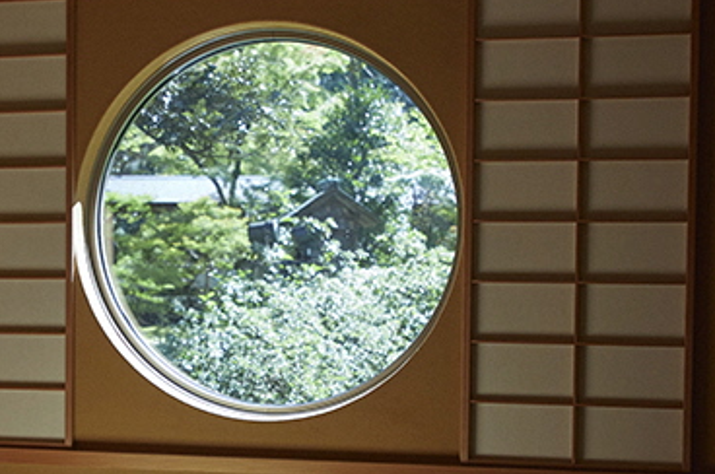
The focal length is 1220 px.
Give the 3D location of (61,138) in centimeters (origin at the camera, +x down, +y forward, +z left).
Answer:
(-32, 385, 94)

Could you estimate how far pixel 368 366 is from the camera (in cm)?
619

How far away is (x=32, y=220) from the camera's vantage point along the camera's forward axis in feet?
12.7

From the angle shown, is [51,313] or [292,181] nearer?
[51,313]

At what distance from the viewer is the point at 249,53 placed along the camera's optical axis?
6123 mm

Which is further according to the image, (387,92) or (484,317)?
(387,92)

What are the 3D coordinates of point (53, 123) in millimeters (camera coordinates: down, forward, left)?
(-366, 3855, 971)

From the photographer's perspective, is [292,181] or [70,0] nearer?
[70,0]

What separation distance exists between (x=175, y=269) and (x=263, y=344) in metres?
0.61

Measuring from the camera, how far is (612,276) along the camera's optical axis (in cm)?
364

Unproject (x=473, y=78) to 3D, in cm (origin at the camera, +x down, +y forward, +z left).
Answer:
(-46, 369, -33)

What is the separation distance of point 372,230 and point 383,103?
2.05 feet

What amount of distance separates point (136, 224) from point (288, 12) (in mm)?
2802

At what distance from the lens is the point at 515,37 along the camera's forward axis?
370 centimetres

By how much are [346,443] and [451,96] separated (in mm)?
1092

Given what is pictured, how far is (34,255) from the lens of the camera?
152 inches

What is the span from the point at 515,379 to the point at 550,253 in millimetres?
385

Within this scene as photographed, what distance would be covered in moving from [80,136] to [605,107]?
1591 millimetres

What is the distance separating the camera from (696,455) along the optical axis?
3.62 metres

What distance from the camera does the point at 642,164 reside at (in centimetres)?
364

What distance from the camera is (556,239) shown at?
3660 millimetres
